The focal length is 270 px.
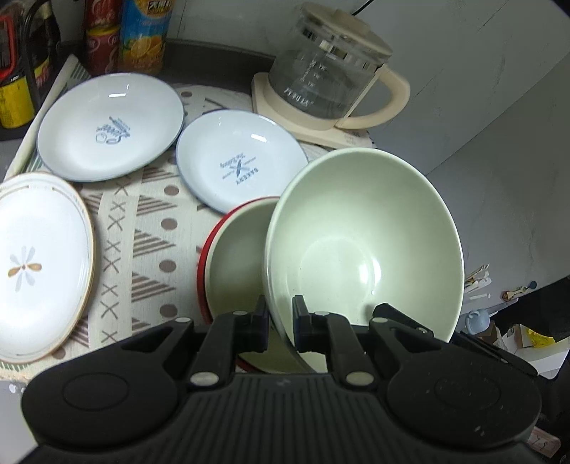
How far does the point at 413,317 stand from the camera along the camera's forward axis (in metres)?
0.184

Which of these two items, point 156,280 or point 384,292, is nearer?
point 384,292

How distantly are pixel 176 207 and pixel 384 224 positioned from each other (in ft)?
0.718

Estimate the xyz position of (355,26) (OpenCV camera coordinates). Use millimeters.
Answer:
(103, -297, 276)

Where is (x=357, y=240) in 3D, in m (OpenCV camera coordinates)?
(0.060, 0.002, 0.207)

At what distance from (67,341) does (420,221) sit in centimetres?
33.0

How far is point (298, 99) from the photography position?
0.347 metres

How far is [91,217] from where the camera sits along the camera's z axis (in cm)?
23.3

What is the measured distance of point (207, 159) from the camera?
0.320m

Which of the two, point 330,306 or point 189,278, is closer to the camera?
point 330,306

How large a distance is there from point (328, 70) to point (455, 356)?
1.160ft

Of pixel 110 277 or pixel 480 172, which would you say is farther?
pixel 480 172

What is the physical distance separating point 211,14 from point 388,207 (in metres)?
0.437

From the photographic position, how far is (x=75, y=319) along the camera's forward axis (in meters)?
0.171

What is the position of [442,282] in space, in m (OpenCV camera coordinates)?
(0.121, 0.034, 0.172)

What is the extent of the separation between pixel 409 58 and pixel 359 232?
1.729 feet

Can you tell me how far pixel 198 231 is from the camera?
11.16 inches

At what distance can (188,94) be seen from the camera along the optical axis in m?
0.360

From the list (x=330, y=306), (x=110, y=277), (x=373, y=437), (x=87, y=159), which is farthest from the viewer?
(x=87, y=159)

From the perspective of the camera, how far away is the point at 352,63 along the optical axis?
0.954ft

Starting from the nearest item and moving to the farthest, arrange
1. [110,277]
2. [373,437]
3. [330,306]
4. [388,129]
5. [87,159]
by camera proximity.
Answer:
1. [373,437]
2. [330,306]
3. [110,277]
4. [87,159]
5. [388,129]

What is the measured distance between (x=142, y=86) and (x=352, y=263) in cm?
36.3

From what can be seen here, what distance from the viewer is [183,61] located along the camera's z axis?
37.0 centimetres
